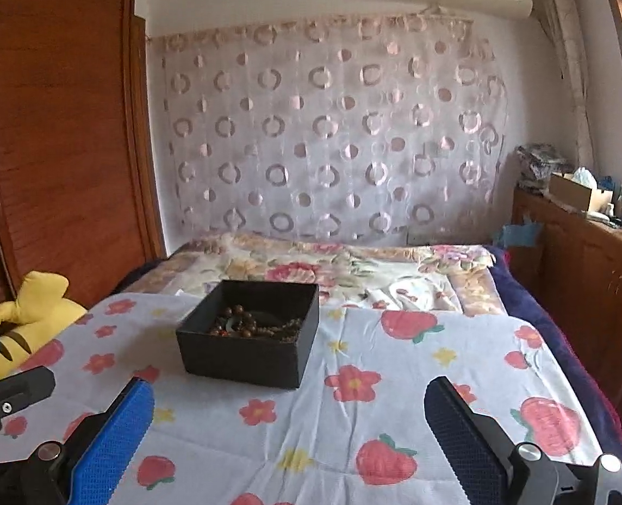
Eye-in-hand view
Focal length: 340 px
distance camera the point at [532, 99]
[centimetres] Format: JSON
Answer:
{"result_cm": 172.0}
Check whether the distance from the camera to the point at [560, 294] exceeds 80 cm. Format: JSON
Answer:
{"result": true}
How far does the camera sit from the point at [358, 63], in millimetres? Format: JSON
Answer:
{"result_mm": 1843}
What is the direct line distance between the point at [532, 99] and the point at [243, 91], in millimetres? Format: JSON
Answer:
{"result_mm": 1934}
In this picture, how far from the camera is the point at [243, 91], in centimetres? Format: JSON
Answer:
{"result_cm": 198.6}
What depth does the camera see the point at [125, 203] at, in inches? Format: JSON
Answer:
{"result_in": 47.8}
